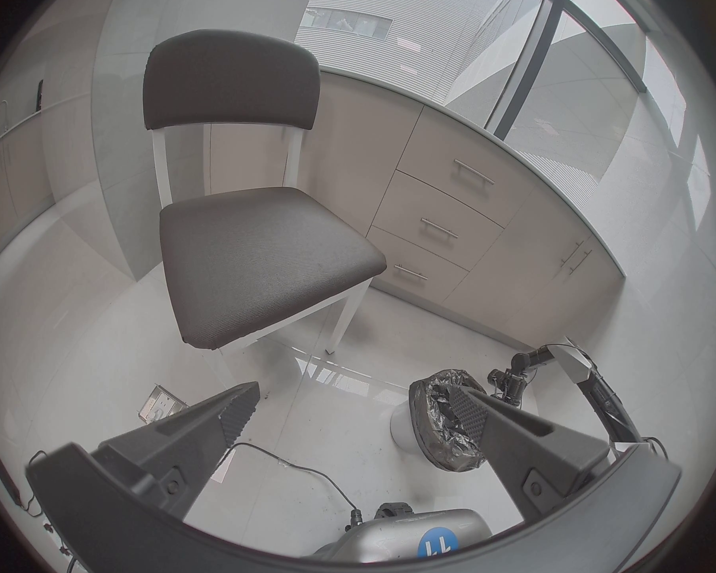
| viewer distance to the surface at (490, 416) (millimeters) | 63 |
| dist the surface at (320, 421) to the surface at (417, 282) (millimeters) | 664 |
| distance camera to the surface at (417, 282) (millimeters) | 895 |
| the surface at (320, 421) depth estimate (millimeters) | 541 |
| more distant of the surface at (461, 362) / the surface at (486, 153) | surface at (461, 362) |
